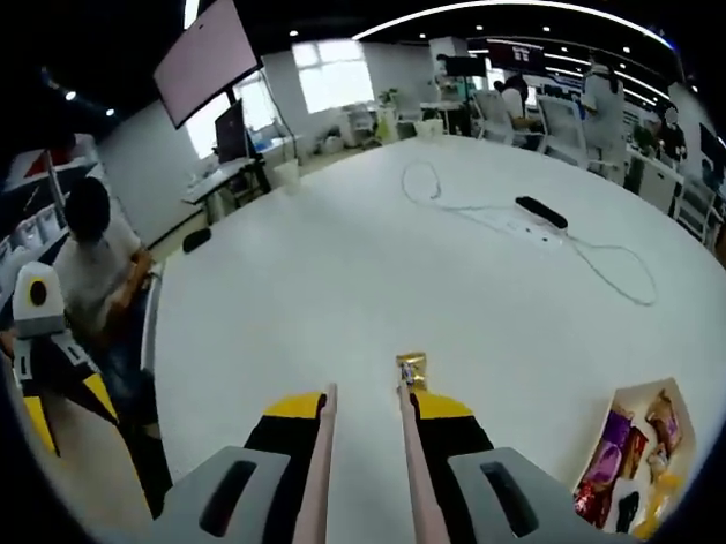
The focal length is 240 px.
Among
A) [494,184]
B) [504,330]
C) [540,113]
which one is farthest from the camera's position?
[540,113]

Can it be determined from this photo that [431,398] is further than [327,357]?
No

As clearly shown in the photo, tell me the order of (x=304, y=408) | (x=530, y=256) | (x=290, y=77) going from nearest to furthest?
(x=304, y=408) < (x=530, y=256) < (x=290, y=77)

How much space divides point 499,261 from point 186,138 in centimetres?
469.8

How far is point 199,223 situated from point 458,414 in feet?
14.02

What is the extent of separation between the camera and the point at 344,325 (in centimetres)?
26.8

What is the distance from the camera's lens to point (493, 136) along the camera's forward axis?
5.237 ft

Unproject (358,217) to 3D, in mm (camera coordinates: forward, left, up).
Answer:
(454, 9, 104)

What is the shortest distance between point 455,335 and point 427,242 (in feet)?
0.54

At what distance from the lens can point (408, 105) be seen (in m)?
3.00

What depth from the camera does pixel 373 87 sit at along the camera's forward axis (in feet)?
13.52

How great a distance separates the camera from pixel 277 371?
236 mm

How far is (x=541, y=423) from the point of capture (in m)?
0.14

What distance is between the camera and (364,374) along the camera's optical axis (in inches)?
8.61

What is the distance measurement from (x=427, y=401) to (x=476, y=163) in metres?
0.69

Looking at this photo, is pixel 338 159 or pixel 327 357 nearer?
pixel 327 357

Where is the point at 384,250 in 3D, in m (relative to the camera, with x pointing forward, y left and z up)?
(0.357, -0.032, 0.031)

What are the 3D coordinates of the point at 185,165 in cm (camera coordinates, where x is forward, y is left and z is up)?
(308.9, 305.5, 186.6)

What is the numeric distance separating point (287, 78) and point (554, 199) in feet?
16.39

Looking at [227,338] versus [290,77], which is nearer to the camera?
[227,338]

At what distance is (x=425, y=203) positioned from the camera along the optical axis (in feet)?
1.47

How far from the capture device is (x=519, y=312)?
0.741 ft

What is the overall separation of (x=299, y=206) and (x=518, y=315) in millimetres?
510
